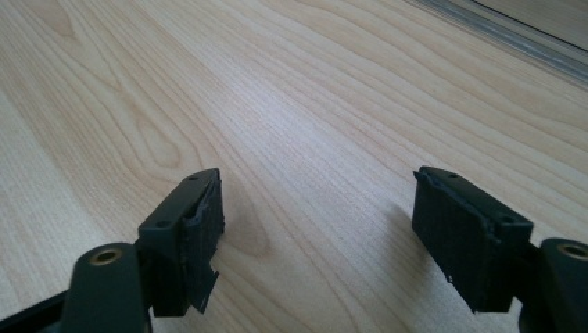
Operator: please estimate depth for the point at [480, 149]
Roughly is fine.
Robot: 5in
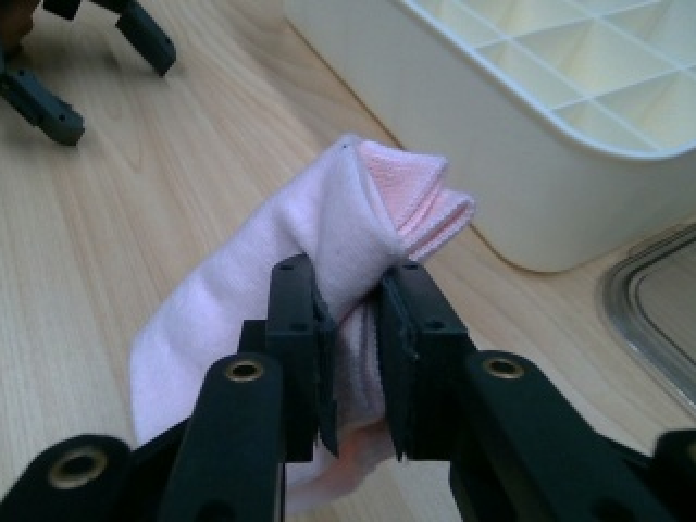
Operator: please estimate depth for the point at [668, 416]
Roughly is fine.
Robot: 8in
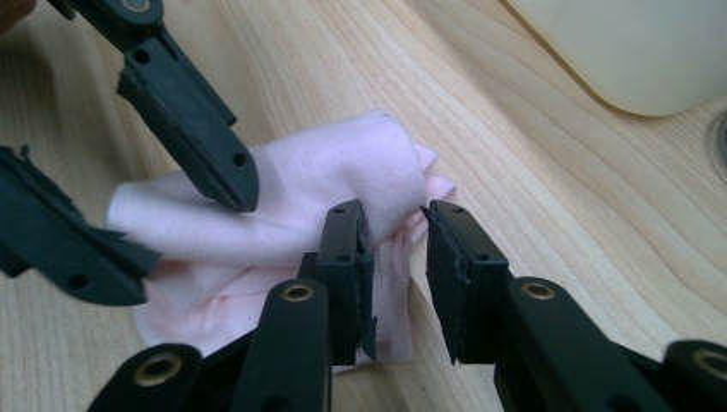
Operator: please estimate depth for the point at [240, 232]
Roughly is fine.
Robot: 4in
